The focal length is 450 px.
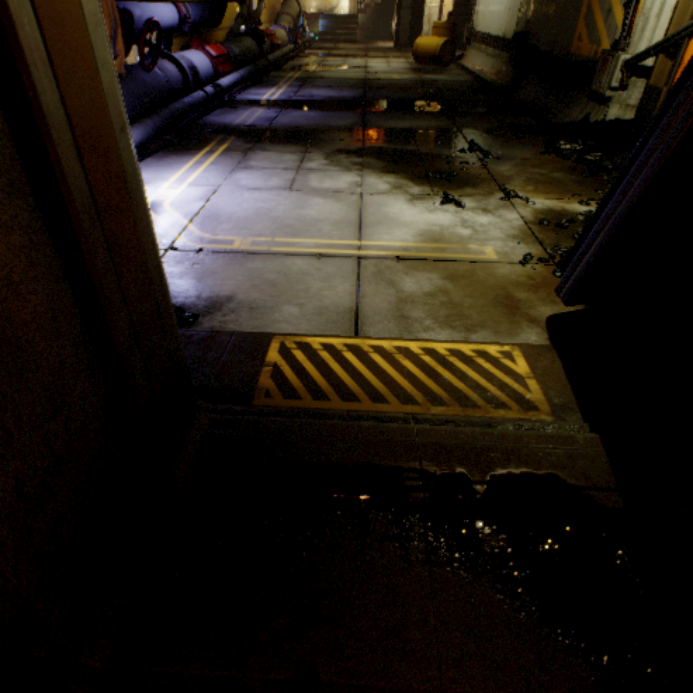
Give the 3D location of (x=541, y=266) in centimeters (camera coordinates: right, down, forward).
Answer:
(148, -61, 342)

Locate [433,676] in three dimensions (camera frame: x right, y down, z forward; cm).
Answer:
(24, 90, 126)

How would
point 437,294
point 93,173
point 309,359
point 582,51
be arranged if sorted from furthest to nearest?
point 582,51
point 437,294
point 309,359
point 93,173

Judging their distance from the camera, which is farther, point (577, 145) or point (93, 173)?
point (577, 145)

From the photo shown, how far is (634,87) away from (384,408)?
7029mm

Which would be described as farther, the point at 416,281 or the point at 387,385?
the point at 416,281

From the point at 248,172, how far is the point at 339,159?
1209 mm

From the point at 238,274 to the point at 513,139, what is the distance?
539 cm

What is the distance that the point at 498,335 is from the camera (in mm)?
2694

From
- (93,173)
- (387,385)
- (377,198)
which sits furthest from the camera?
(377,198)

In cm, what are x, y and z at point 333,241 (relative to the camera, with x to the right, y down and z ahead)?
(-10, -87, 369)

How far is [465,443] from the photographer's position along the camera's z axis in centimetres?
185

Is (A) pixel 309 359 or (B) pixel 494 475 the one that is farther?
(A) pixel 309 359

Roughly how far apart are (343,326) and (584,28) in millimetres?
8210

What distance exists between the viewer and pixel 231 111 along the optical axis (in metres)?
7.93

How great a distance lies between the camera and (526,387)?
2255 millimetres

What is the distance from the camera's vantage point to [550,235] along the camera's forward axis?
3882mm

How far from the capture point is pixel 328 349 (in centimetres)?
249

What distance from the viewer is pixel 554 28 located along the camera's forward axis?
8.73 meters

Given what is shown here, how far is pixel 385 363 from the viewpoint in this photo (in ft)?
7.85

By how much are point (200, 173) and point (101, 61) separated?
4.29 m

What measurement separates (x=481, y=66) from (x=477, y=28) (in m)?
2.42

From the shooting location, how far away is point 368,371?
233 cm
